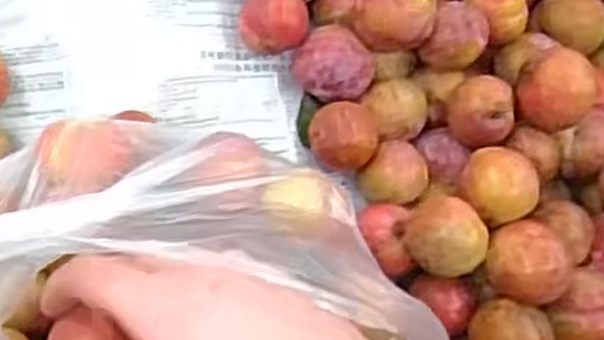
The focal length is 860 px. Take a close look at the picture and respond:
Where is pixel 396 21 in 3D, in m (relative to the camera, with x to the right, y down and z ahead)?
(0.052, -0.085, 0.503)

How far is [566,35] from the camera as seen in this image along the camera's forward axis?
57.6 centimetres

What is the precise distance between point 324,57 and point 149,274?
0.761 ft

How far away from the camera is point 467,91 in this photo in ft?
1.71

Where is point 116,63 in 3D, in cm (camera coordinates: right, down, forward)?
(-11.0, -6.4, 50.2)

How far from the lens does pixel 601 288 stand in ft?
1.66

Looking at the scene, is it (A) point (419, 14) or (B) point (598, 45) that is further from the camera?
(B) point (598, 45)

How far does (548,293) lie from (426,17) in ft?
0.54

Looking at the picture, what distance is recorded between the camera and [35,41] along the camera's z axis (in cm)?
48.8

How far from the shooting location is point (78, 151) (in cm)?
39.1

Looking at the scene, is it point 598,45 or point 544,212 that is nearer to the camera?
point 544,212

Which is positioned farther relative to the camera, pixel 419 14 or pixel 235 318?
pixel 419 14

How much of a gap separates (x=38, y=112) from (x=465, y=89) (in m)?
0.25

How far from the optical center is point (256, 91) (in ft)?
1.72

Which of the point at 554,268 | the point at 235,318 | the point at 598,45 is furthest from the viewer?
the point at 598,45

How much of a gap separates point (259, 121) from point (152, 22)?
0.09 m

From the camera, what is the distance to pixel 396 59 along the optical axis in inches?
21.33

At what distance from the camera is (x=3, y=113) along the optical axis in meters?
0.49

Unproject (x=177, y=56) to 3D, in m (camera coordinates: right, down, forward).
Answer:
(-0.075, -0.069, 0.514)

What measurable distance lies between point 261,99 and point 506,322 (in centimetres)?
18.6

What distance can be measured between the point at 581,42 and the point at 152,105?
0.27 meters

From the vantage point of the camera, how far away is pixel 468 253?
47.7cm

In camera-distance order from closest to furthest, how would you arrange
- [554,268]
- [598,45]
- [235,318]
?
[235,318] → [554,268] → [598,45]
